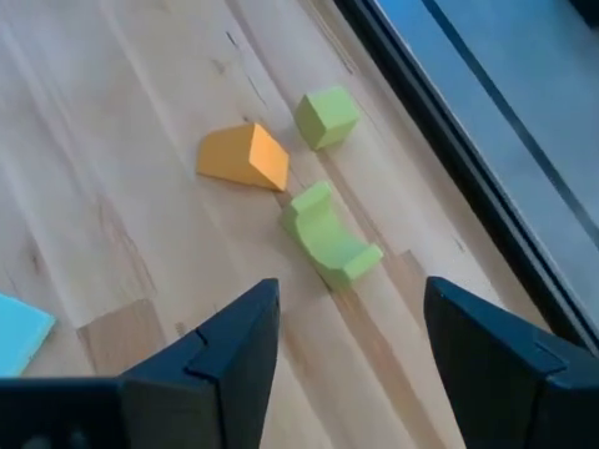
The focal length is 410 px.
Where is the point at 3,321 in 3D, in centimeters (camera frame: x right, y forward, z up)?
(-13.8, 19.3, -4.5)

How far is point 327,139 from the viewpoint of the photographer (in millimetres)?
284

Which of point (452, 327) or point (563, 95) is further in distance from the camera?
point (563, 95)

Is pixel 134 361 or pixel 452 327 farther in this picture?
pixel 134 361

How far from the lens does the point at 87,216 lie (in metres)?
0.236

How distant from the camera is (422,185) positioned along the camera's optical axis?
31.2 centimetres

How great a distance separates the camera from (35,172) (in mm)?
237

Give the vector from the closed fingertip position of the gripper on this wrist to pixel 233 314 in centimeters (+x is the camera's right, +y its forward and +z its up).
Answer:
(-2.9, -2.7, 0.1)

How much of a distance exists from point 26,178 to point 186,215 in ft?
0.293

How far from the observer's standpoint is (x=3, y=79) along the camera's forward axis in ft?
0.825

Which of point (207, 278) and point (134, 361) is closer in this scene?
point (134, 361)

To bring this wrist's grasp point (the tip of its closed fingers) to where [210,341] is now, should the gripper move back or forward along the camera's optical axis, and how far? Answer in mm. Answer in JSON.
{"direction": "back", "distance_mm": 38}

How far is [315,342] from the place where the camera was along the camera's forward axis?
246 millimetres

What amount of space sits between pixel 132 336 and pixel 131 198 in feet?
0.265

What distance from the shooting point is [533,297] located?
0.298 meters

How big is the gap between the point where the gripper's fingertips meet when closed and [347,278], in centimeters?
12.9

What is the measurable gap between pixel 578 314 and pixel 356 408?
7.06 inches

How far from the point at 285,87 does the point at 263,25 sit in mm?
61

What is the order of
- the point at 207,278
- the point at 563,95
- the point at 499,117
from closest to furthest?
the point at 207,278 → the point at 499,117 → the point at 563,95

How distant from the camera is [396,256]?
0.931ft

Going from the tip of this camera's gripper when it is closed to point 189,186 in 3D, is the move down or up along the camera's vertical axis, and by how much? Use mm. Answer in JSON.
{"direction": "up", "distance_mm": 43}

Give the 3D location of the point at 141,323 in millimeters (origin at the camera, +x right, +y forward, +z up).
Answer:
(-86, 224, -54)

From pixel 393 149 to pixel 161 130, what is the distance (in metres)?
0.172

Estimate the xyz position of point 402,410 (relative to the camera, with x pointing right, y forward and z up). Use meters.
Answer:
(0.064, 0.245, -0.115)

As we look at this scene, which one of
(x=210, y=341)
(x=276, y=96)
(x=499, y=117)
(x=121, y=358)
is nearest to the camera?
(x=210, y=341)

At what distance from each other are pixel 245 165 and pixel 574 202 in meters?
1.841

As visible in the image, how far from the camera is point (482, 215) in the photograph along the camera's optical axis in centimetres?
31.0
